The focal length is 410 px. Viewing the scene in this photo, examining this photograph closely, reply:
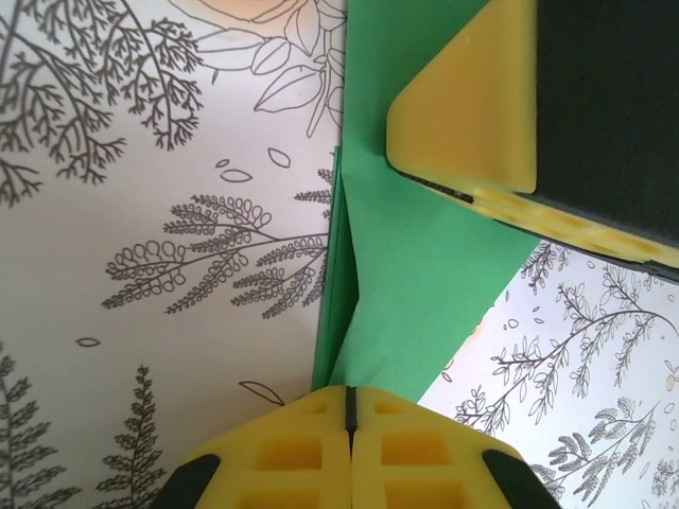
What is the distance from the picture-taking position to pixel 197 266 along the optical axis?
0.258 feet

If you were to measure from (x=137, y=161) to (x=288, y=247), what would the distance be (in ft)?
0.108

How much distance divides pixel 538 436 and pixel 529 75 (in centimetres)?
12.5

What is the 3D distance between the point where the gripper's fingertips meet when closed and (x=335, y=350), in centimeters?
1.3

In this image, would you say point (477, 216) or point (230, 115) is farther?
point (477, 216)

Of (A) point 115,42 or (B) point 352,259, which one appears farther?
(B) point 352,259

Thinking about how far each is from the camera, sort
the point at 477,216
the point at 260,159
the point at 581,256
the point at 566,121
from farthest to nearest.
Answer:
the point at 581,256, the point at 477,216, the point at 260,159, the point at 566,121

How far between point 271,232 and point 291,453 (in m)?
0.042

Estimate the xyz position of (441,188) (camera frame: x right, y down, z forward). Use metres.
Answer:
(0.023, -0.016, 0.097)

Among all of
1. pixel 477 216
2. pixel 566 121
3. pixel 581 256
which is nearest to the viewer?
pixel 566 121

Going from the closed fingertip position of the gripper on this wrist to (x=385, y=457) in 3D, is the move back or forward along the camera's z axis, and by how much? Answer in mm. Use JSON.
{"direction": "back", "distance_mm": 25}

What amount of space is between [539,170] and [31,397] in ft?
0.289

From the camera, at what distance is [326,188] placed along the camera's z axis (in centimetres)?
9.3

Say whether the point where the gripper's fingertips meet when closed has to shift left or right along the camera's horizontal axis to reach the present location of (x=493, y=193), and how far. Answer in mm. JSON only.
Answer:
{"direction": "right", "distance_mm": 27}

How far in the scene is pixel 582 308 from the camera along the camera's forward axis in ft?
0.505

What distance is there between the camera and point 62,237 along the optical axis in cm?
6.7

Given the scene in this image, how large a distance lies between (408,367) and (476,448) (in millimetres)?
44

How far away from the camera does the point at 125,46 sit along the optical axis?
0.071 meters

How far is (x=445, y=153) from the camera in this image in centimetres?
7.8

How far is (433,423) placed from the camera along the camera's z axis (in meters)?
0.071

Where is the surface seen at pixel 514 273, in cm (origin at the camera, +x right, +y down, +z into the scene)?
(5.3, 0.6, 12.9)

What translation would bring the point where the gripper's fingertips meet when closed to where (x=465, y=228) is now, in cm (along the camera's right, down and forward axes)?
(3.2, -4.2, 2.1)

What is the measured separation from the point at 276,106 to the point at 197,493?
0.231 ft

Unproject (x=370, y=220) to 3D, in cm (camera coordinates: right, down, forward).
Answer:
(0.7, -0.8, 9.9)

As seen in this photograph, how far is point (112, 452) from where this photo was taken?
0.236 feet

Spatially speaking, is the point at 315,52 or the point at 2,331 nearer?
the point at 2,331

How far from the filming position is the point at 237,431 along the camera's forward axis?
0.231 feet
